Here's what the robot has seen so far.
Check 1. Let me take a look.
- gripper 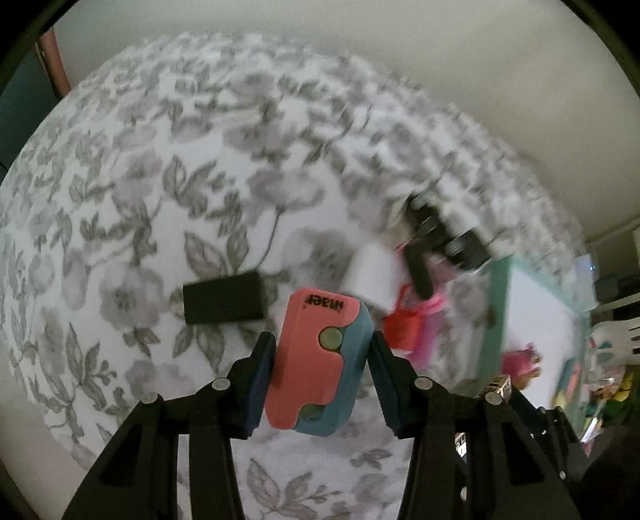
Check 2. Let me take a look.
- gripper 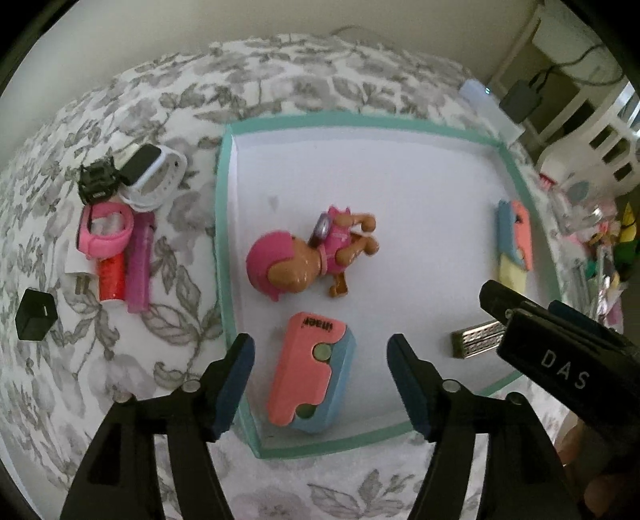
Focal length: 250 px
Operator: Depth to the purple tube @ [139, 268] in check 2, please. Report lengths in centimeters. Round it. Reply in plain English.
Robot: Its depth is about 15 centimeters.
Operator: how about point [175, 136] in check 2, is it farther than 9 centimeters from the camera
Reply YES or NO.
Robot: YES
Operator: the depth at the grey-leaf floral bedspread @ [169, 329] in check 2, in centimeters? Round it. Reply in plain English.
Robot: It's about 15 centimeters away.
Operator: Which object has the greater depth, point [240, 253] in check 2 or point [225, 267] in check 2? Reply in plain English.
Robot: Point [240, 253] in check 2 is the more distant one.
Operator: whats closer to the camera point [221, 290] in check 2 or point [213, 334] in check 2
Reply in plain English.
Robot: Should be point [221, 290] in check 2.
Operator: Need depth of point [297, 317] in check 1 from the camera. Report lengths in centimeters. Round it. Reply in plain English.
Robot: The depth is 11 centimeters.
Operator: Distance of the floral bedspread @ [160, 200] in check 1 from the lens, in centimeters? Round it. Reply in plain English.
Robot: Roughly 18 centimeters from the viewpoint.
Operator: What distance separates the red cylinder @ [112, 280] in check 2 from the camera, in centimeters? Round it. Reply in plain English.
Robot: The red cylinder @ [112, 280] in check 2 sits about 13 centimeters away.
